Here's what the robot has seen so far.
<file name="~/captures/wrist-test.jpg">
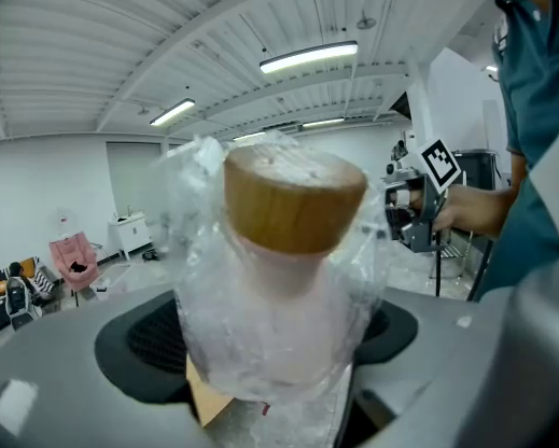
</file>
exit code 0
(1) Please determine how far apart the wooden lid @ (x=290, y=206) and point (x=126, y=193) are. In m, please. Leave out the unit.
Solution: 4.44
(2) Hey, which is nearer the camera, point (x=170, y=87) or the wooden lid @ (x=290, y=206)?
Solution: wooden lid @ (x=290, y=206)
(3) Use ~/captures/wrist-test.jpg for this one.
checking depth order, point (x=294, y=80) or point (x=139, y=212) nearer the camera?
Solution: point (x=294, y=80)
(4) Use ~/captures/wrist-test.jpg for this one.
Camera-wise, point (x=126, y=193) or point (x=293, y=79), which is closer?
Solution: point (x=293, y=79)
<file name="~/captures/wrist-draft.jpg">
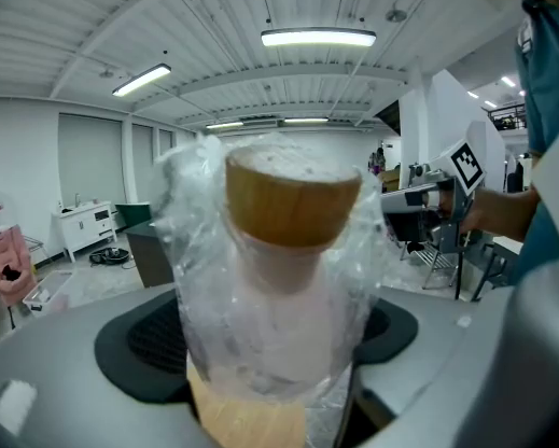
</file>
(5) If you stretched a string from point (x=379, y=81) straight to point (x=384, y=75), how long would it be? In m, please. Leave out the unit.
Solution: 0.49
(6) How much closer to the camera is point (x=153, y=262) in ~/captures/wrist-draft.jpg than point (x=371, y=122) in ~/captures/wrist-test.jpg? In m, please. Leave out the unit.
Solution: 3.31
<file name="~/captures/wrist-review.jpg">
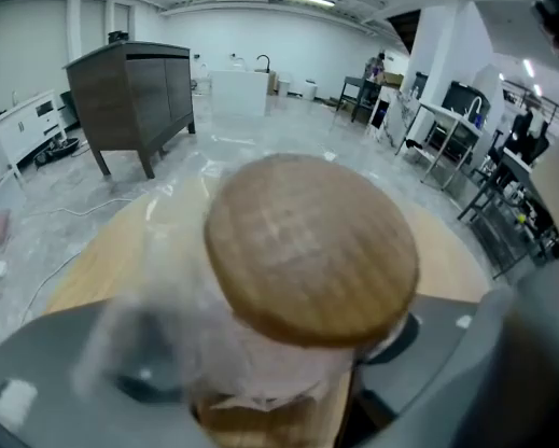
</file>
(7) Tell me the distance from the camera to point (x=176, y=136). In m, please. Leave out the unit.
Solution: 1.20
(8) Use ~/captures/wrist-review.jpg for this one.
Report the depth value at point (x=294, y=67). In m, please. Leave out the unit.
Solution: 3.61
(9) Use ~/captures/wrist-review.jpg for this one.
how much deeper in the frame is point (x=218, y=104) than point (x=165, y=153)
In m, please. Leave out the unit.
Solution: 0.72
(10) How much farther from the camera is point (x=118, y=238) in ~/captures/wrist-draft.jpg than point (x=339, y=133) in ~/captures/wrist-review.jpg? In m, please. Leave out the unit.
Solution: 0.46
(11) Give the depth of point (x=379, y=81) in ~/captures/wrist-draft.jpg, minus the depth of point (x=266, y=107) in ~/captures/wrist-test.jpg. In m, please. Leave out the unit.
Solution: -1.27
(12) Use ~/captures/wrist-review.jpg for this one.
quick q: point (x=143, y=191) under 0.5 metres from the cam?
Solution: no
